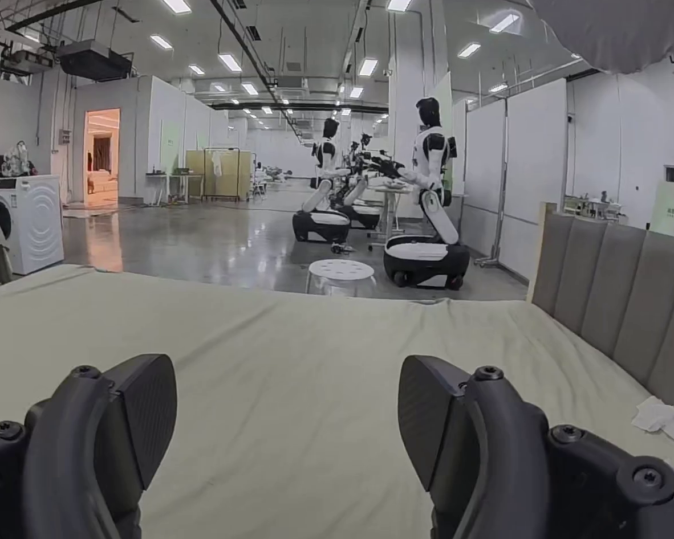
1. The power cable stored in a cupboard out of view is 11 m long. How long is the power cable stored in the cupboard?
11 m long
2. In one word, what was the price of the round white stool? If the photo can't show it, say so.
Unknown
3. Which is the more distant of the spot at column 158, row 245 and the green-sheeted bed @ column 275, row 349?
the spot at column 158, row 245
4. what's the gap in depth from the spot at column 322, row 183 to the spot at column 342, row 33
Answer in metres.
~3.21 metres
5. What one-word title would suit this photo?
Robotics
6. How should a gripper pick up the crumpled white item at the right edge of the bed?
Pinch it gently from above
